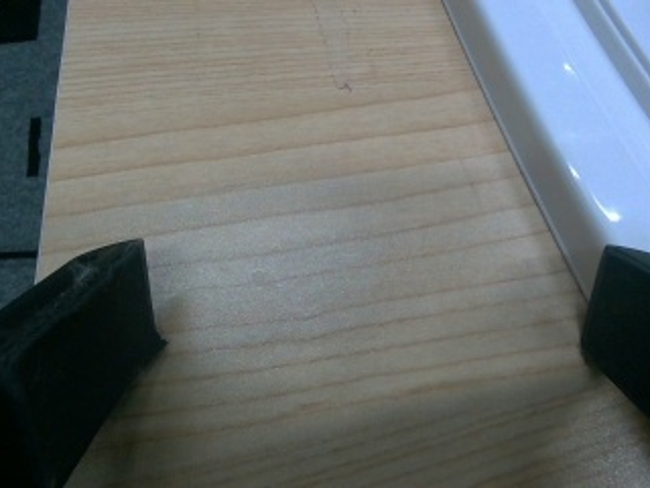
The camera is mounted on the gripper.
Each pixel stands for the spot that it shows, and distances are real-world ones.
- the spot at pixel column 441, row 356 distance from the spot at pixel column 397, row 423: 0.018 m
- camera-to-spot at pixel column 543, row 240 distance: 0.110 m
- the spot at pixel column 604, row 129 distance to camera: 0.115 m
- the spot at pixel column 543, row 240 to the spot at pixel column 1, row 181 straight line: 0.985 m
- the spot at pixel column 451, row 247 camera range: 0.109 m
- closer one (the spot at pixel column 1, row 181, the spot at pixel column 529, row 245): the spot at pixel column 529, row 245
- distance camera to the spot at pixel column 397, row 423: 0.093 m
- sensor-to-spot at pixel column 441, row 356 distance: 0.099 m
